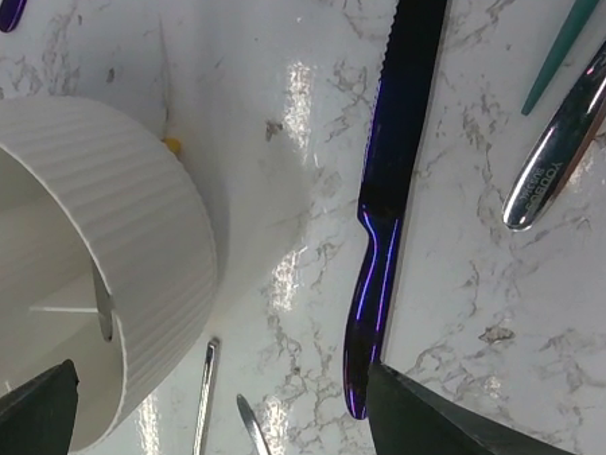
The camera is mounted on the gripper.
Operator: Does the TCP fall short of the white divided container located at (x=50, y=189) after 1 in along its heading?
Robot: yes
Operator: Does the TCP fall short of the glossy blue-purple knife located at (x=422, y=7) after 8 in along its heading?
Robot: no
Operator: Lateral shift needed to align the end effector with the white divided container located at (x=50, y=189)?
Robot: left by 2.1 in
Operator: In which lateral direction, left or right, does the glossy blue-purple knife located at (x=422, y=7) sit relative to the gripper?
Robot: right
